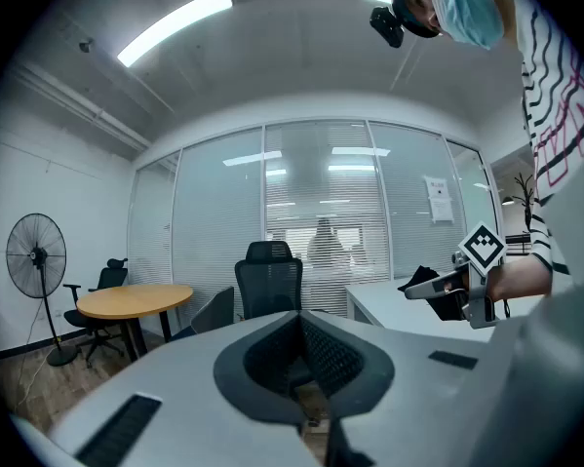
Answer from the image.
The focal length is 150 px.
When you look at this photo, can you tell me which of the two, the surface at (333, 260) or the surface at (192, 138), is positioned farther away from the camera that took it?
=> The surface at (192, 138).
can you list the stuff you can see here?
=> there's a standing fan, some office chairs, a round wooden table, white desks, glass partitions with blinds and a person holding a device.
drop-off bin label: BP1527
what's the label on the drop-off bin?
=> the drop-off bin label is BP1527.
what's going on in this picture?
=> it's a wide-angle view of an office where a person in a striped top and a face mask is holding a device with a black and white marker on it.
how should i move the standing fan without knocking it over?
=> grip the pole and keep it upright
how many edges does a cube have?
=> a cube has 12 edges.
